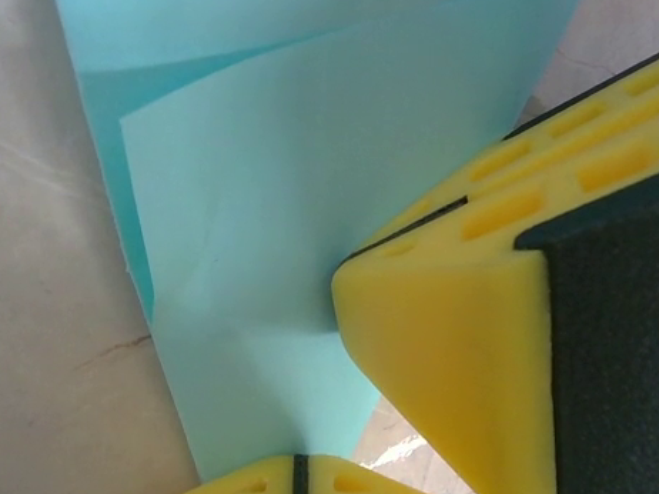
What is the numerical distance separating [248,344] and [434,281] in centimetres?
3.1

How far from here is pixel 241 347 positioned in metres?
0.079

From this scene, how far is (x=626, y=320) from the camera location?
0.161ft

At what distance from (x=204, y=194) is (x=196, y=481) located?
4.3 cm

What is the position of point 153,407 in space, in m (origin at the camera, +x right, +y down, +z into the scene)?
(-0.024, 0.022, 0.075)

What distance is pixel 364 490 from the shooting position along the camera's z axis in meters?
0.075

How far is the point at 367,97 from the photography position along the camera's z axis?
83 millimetres

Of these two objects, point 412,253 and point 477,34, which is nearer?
point 412,253

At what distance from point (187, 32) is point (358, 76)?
2.6cm

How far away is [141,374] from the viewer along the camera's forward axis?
73mm

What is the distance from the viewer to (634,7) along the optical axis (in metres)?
0.116

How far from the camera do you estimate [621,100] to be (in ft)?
0.259

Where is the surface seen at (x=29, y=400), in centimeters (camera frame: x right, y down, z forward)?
(-3.6, 1.9, 6.5)

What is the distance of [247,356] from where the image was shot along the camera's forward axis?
0.264 ft

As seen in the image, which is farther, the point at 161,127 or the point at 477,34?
the point at 477,34

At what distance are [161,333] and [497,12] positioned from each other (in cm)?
7.3

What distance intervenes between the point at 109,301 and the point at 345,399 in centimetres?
4.4

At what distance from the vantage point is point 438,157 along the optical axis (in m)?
0.094

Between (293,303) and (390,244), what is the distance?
0.67 inches

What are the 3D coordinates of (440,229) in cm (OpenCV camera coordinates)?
(1.4, -0.2, 7.2)
